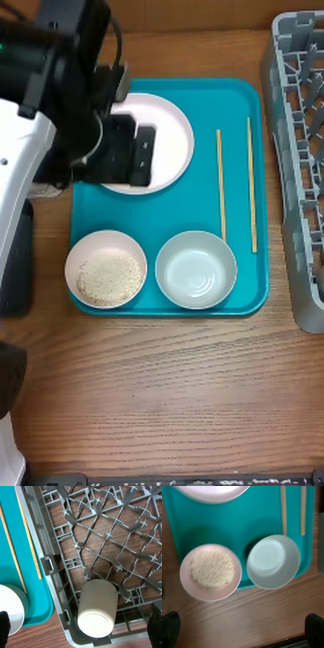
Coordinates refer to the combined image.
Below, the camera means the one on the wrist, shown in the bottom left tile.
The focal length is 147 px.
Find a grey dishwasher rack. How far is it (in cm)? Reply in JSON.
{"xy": [138, 539], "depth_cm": 29.4}
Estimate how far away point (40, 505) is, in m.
0.271
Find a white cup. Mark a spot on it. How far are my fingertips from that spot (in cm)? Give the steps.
Where the fingertips would meet: at (77, 620), depth ≈ 9.5 cm
White cup: at (97, 607), depth ≈ 21.7 cm
Ahead = object depth − fingertip depth = 21.7 − 9.5 = 12.2 cm
Right of the fingertips ≈ 3.0 cm
Down from the fingertips ≈ 2.6 cm
Straight-line distance = √(ahead² + right² + down²) = √(12.2² + 3.0² + 2.6²) = 12.8 cm
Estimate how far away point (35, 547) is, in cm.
33.2
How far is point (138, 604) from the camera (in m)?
0.298
